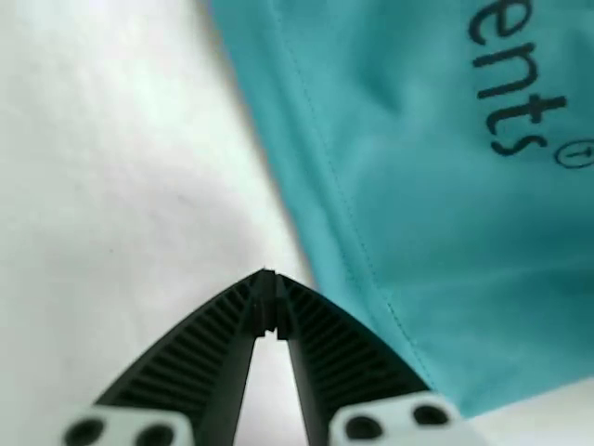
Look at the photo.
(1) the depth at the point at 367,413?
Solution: 7.3 cm
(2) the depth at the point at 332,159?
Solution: 12.5 cm
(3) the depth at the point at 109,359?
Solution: 15.1 cm
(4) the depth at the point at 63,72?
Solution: 12.3 cm
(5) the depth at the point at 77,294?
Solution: 14.4 cm
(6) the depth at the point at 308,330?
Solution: 9.7 cm
